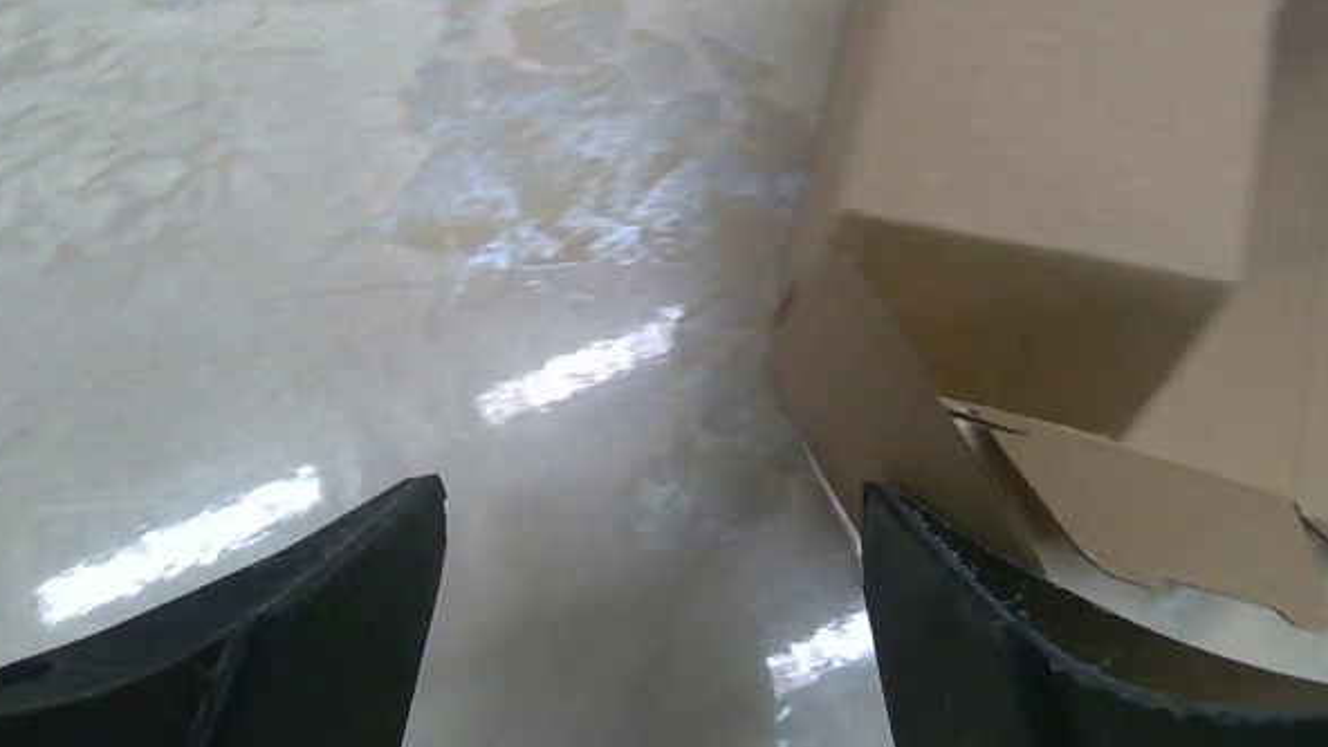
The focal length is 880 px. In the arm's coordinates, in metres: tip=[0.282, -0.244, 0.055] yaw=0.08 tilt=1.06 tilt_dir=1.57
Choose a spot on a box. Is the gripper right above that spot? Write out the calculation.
Box: pixel (1100, 211)
Going straight down, the gripper lands at: (630, 513)
Gap right in the image ≈ 0.050 m
Gap up in the image ≈ 0.033 m
Image right, in the arm's axes = (cos(yaw), sin(yaw)) = (cos(0.08), sin(0.08)) = (0.997, 0.080)
Image up, in the arm's axes = (-sin(yaw), cos(yaw)) = (-0.080, 0.997)
Move = gap right · image right + gap up · image up = 0.050 · (0.997, 0.080) + 0.033 · (-0.080, 0.997) = (0.047, 0.037) m
Goal = tip + move = (0.282, -0.244) + (0.047, 0.037) = (0.329, -0.207) m
Distance to move = √(0.047² + 0.037²) = 0.060 m
Lined up (within 0.02 m)? 0.060 ≥ 0.02, so no
